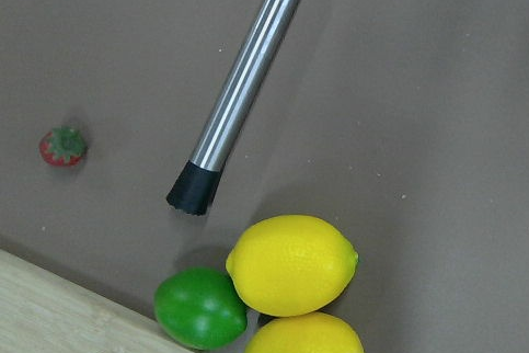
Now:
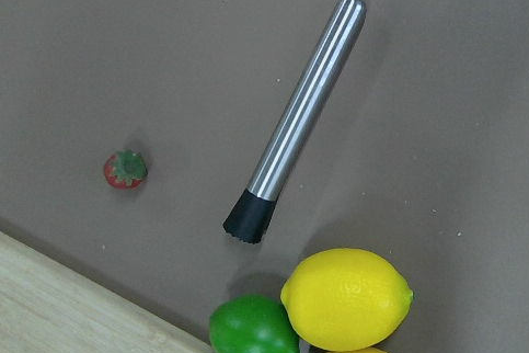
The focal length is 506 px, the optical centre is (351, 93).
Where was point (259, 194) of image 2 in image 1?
[202, 165]
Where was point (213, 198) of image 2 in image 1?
[155, 173]
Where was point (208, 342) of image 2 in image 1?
[155, 318]
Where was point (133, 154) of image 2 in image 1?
[70, 130]
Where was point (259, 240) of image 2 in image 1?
[204, 212]
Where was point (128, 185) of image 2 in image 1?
[66, 163]
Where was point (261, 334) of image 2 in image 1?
[207, 305]
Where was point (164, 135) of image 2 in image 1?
[103, 111]
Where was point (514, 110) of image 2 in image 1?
[453, 72]
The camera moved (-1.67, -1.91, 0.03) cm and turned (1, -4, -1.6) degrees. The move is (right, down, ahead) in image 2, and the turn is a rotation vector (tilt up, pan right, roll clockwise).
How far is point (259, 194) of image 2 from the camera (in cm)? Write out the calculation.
In image 1: (202, 165)
Lens distortion: small
Without the rotation = (202, 165) rotated by (-1, 4, 1.6) degrees = (237, 169)
Disparity in y = 169 - 194 = -25 px
Pixels from centre = 169 - 93 = 76 px
Depth = (focal length * move down - pixels from centre * move ahead) / disparity = (506 * (-1.91) - 76 * 0.03) / (-25) = (-966.46 - 2.28) / (-25) = -968.74 / (-25) = 38.7 cm
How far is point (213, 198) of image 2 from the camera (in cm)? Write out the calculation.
In image 1: (155, 173)
Lens distortion: small
Without the rotation = (155, 173) rotated by (-1, 4, 1.6) degrees = (192, 175)
Disparity in y = 175 - 198 = -23 px
Pixels from centre = 175 - 93 = 82 px
Depth = (focal length * move down - pixels from centre * move ahead) / disparity = (506 * (-1.91) - 82 * 0.03) / (-23) = (-966.46 - 2.46) / (-23) = -968.92 / (-23) = 42.1 cm
